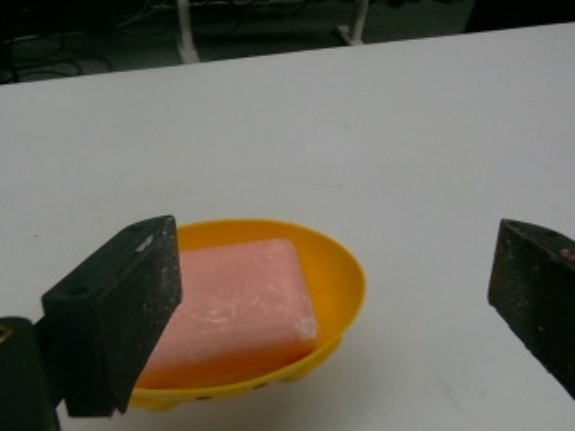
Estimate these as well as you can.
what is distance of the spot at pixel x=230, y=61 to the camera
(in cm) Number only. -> 37.2
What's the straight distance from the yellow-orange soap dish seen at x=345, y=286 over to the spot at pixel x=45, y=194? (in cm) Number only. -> 20.5
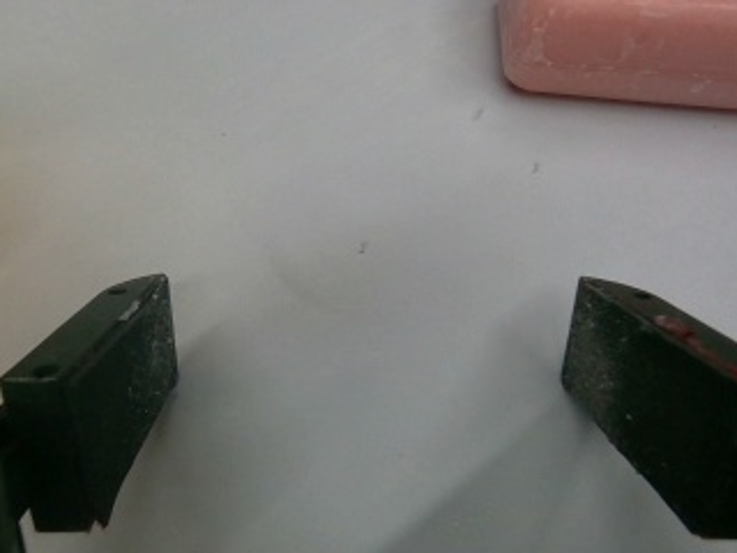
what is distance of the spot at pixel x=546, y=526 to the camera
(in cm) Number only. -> 9.1
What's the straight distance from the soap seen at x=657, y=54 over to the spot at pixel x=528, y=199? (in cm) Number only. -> 4.6
